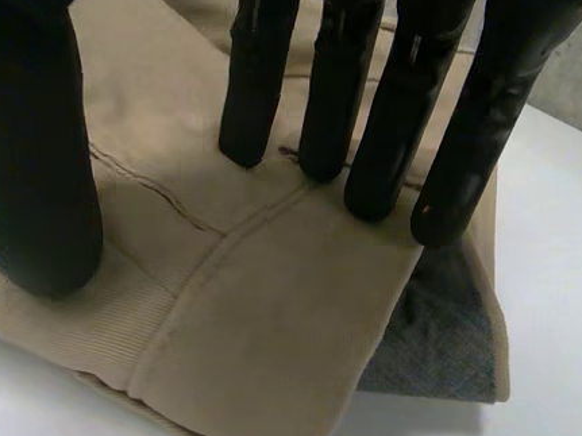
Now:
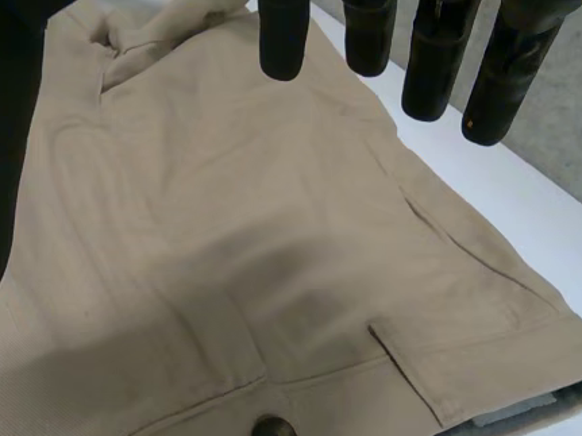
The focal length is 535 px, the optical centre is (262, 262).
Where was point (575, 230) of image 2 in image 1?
out of view
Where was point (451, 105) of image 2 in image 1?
hidden
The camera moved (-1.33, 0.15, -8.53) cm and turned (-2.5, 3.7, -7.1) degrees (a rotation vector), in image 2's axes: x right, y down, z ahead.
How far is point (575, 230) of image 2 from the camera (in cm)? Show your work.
Match in image 1: out of view, so can't triangulate
Depth by eye ≈ 53.6 cm
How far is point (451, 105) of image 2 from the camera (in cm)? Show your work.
Match in image 1: hidden, so can't triangulate
Depth by eye ≈ 68.5 cm
